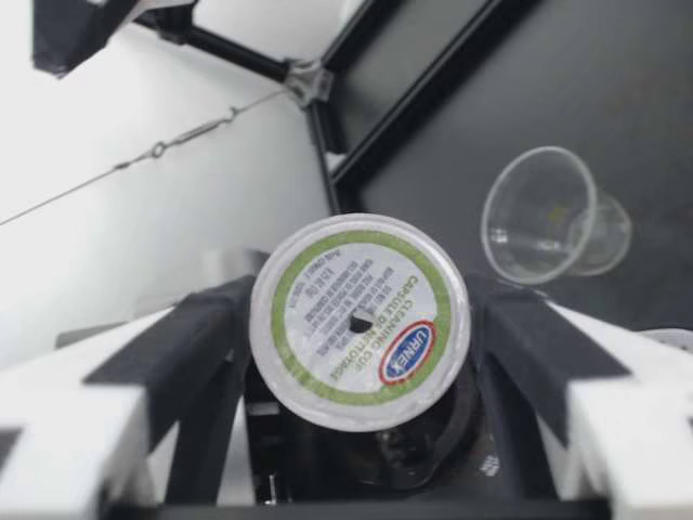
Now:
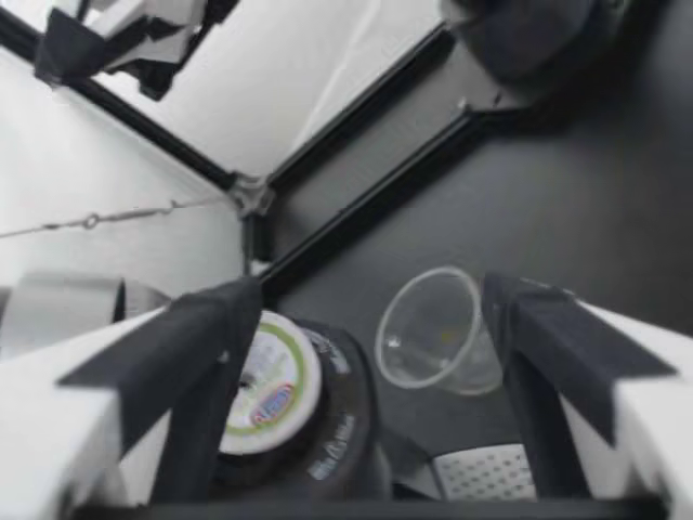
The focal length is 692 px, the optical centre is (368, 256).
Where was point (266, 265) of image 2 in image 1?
[342, 157]
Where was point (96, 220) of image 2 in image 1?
[163, 147]
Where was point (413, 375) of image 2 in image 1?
[530, 270]
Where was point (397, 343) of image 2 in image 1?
[504, 238]
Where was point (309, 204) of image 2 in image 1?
[372, 79]
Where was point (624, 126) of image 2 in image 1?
out of view
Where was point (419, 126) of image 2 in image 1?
out of view
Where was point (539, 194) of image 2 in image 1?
[641, 35]
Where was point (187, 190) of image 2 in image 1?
[244, 91]
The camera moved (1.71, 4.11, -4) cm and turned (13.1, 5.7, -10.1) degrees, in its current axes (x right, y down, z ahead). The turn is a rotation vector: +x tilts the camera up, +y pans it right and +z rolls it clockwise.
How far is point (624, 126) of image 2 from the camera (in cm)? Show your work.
In image 1: out of view, so can't triangulate
Depth by eye ≈ 52.9 cm
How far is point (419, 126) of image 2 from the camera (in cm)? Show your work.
In image 1: out of view, so can't triangulate
Depth by eye ≈ 70.0 cm
